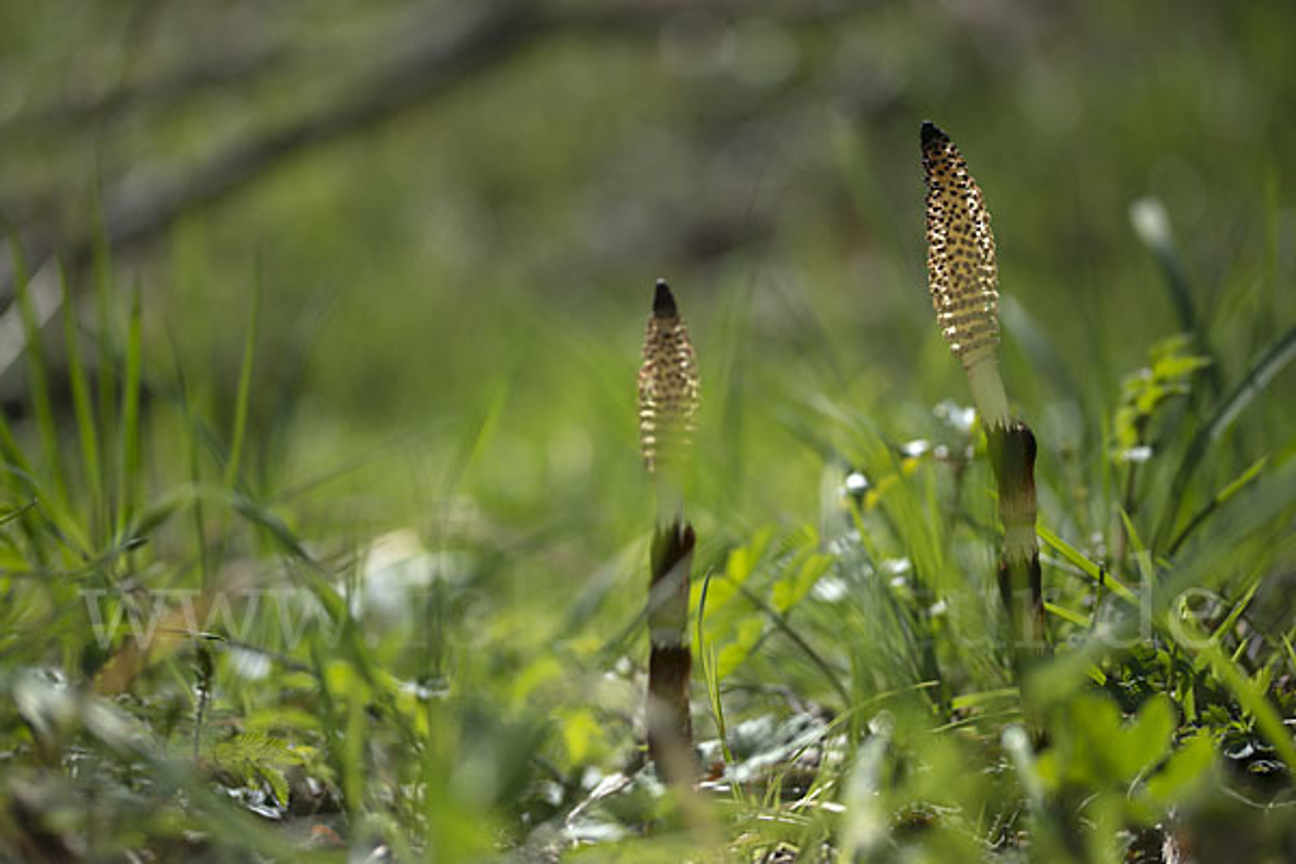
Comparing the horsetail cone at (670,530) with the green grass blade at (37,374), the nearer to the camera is the horsetail cone.
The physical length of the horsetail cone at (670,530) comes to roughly 5.2 inches.
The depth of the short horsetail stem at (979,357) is 14.5 inches.
